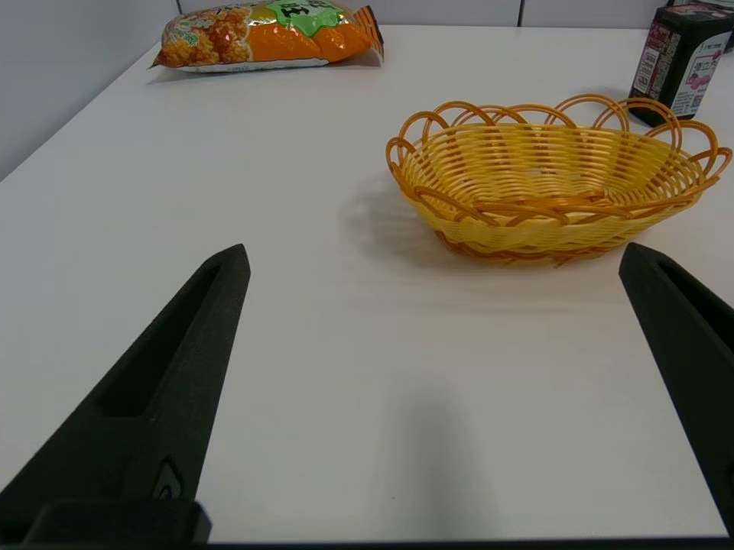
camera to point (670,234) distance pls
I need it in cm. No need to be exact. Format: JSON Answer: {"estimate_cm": 28}
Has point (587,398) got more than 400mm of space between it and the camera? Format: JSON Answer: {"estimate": false}
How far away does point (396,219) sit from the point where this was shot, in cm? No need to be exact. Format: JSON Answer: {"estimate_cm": 31}
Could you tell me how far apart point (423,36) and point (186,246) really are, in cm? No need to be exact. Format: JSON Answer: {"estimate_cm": 42}
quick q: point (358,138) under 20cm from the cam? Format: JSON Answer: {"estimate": false}
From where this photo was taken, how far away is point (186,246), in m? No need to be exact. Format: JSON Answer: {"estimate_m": 0.30}
